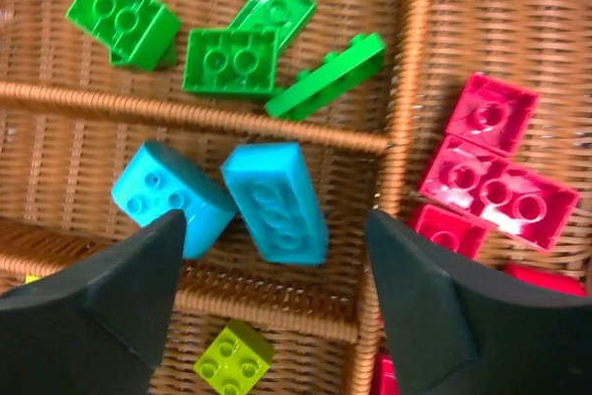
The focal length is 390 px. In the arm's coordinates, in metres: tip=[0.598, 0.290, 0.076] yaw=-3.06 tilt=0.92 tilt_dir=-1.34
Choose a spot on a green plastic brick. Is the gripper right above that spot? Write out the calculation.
Green plastic brick: at (238, 357)
Where the gripper would land: (285, 213)
Error right in the picture ≈ -0.032 m
Error up in the picture ≈ -0.081 m
Picture right, in the arm's axes = (cos(yaw), sin(yaw)) = (cos(-3.06), sin(-3.06)) = (-0.997, -0.082)
Picture up, in the arm's axes = (-sin(yaw), cos(yaw)) = (0.082, -0.997)
Move = error right × picture right + error up × picture up = -0.032 × (-0.997, -0.082) + (-0.081) × (0.082, -0.997) = (0.025, 0.083) m
Target = tip + move = (0.598, 0.290) + (0.025, 0.083) = (0.623, 0.373) m
Length of the move = √(0.025² + 0.083²) = 0.087 m
Lined up (within 0.02 m)? 0.087 ≥ 0.02, so no
